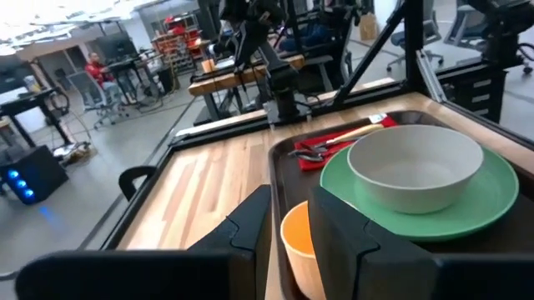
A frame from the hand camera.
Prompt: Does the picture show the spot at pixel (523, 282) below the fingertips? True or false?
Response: true

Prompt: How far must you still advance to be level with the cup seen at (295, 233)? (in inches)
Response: about 6.5 inches

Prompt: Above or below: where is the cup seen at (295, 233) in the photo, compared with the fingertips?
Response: below

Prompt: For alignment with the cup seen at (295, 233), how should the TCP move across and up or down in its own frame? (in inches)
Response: 0.8 inches to the right and 5.5 inches down

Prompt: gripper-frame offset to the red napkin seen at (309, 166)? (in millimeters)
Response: 70 millimeters to the right, 159 millimeters down and 412 millimeters forward

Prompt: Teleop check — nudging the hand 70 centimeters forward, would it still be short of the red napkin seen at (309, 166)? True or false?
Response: false

